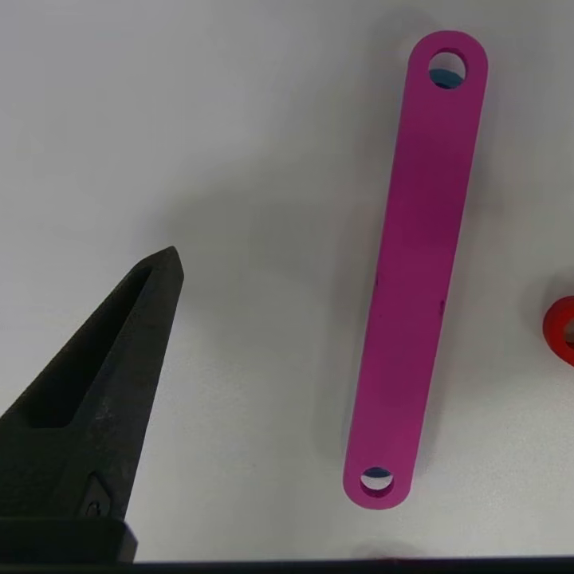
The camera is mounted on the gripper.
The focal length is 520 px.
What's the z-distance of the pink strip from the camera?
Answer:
13.2cm.
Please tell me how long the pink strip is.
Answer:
13.1cm.
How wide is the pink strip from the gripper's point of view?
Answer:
2.0cm.
